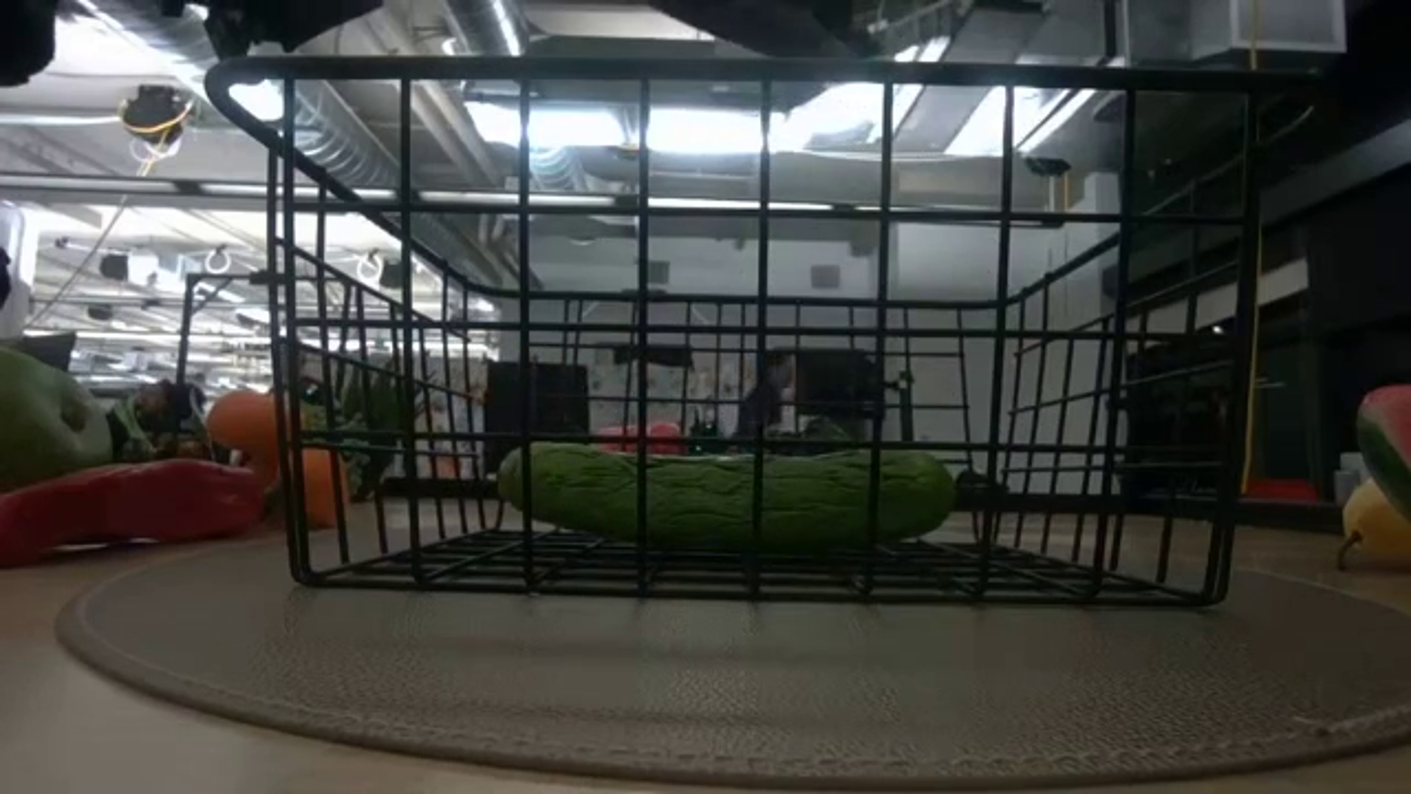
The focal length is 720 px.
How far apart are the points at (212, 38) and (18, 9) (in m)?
0.121
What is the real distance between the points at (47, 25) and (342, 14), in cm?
16.9
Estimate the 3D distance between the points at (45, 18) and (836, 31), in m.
0.448
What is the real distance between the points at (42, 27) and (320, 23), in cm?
15.4
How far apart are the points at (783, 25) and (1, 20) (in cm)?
42.9
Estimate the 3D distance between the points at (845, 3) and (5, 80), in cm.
47.8
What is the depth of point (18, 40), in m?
0.391
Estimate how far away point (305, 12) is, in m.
0.497
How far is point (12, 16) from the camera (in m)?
0.385
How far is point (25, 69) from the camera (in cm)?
40.4
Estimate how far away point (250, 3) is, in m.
0.452
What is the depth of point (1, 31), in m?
0.383
